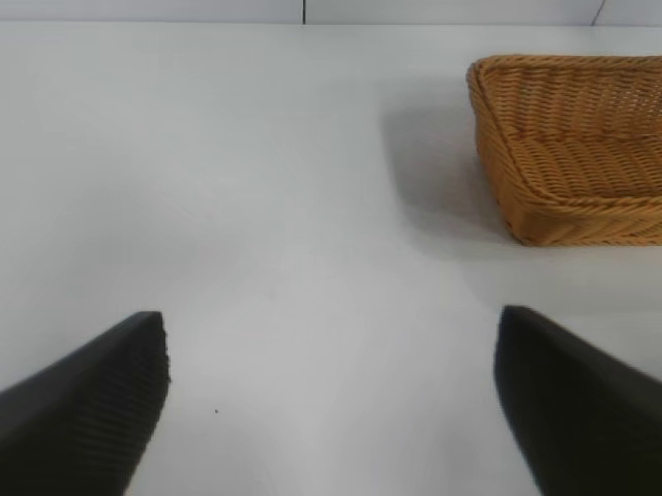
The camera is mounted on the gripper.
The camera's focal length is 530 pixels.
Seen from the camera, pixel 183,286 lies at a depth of 16.0 inches.
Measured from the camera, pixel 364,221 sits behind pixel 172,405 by 4.6 inches.
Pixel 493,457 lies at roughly 13.2 inches from the camera.
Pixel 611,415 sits 3.1 inches from the camera.
